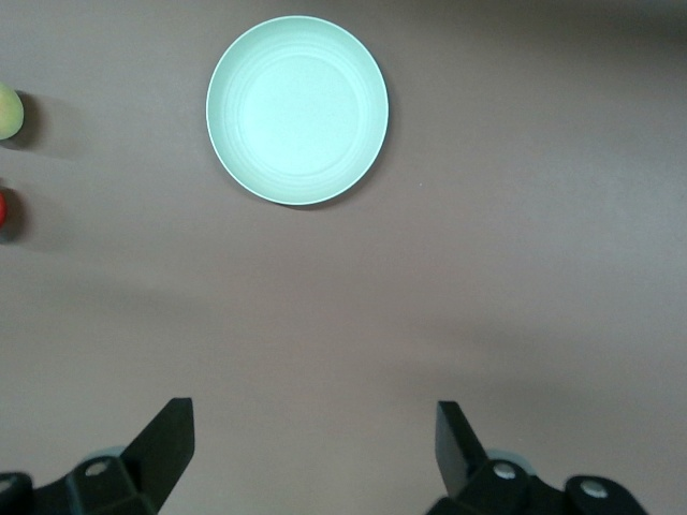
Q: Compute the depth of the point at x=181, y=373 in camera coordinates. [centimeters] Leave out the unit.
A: 59.1
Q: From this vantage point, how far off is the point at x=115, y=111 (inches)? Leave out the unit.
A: 21.6
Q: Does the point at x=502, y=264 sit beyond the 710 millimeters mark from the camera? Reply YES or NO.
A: NO
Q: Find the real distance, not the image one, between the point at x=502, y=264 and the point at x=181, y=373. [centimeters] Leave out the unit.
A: 47.1
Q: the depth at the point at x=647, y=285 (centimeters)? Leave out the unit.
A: 54.1
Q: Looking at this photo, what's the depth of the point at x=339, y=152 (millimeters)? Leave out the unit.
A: 537
